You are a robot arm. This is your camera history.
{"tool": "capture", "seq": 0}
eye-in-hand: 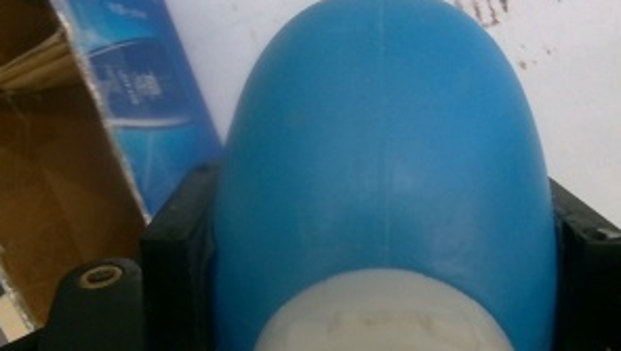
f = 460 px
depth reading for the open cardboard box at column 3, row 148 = 0.287m
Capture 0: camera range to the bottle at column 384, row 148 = 0.072m
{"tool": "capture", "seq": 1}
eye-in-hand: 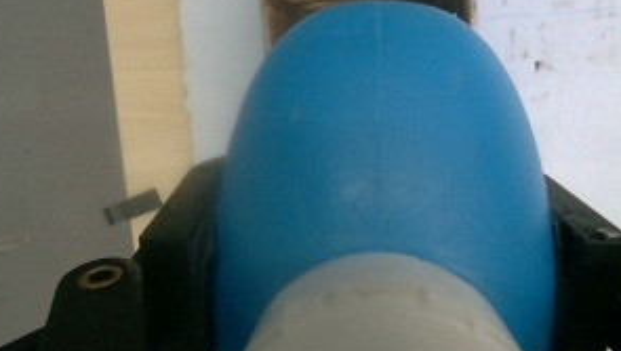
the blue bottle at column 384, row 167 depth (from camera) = 0.071m
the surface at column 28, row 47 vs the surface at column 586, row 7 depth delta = 0.793m
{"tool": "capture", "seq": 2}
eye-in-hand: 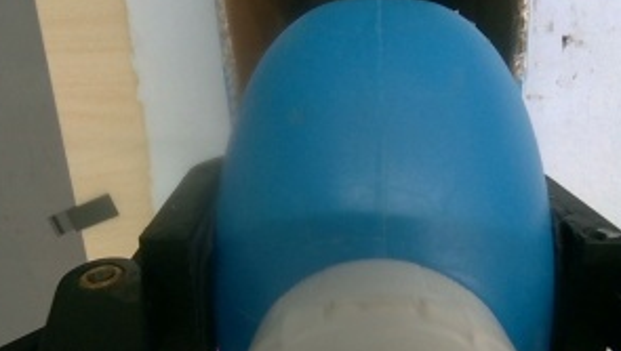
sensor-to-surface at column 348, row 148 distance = 0.072m
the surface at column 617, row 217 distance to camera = 0.323m
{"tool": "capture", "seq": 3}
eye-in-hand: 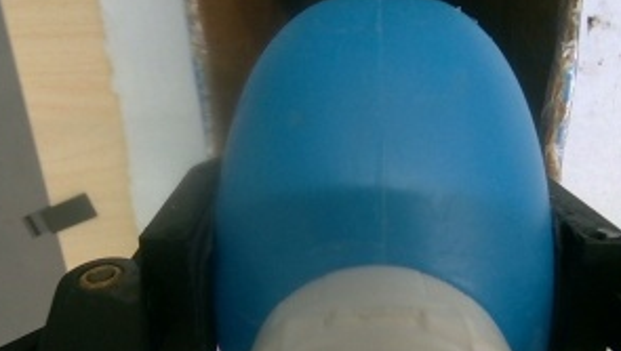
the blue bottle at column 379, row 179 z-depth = 0.070m
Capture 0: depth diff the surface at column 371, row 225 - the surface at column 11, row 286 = -0.195m
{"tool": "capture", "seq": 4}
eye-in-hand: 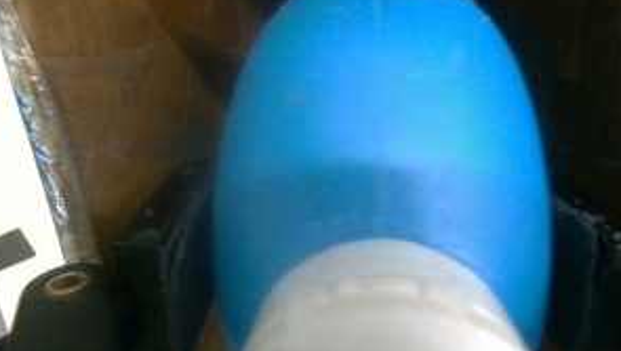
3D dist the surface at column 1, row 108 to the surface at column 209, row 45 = 0.201m
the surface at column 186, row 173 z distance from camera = 0.087m
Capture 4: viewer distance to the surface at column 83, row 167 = 0.072m
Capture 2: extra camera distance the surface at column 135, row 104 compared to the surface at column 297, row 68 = 0.278m
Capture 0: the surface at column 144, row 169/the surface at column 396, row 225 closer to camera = the surface at column 396, row 225
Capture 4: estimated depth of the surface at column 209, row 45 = 0.124m
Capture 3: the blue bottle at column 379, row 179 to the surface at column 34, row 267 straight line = 1.297m
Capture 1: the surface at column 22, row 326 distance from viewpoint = 1.303m
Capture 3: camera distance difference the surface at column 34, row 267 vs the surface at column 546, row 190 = 1.061m
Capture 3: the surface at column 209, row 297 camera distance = 0.079m
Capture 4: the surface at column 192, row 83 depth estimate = 0.113m
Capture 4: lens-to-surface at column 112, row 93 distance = 0.080m
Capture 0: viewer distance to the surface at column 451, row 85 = 0.077m
